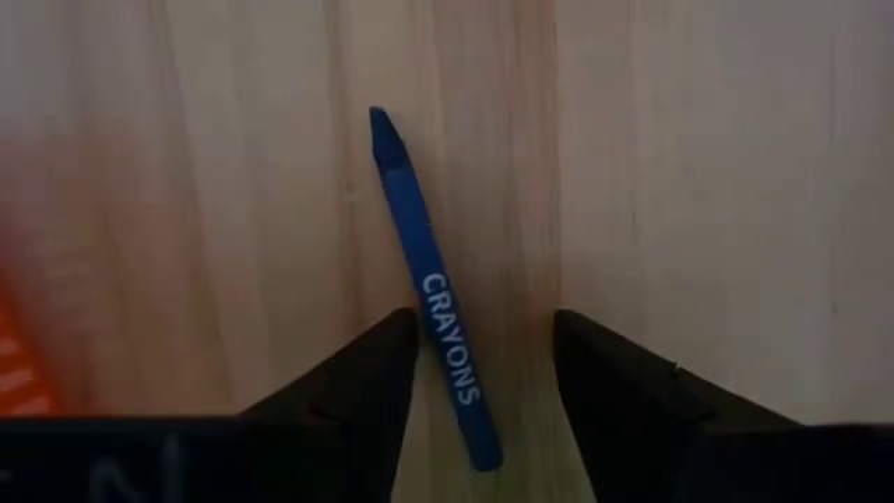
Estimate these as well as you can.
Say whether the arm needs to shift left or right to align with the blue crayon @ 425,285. Left
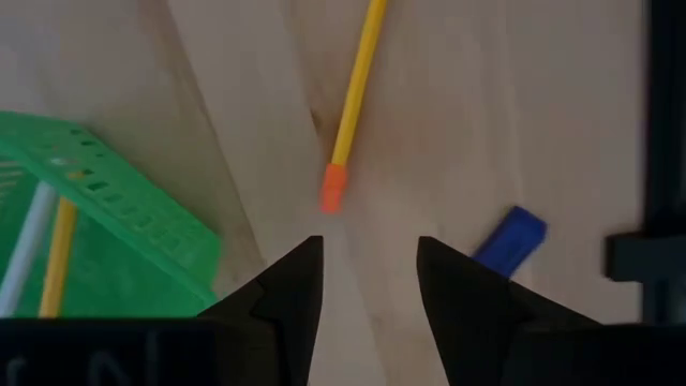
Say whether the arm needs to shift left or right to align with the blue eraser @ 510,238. Right
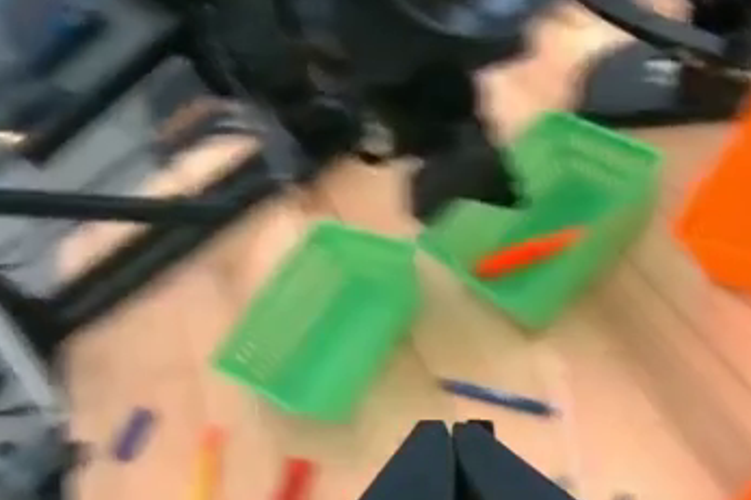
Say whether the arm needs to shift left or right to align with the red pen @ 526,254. Right
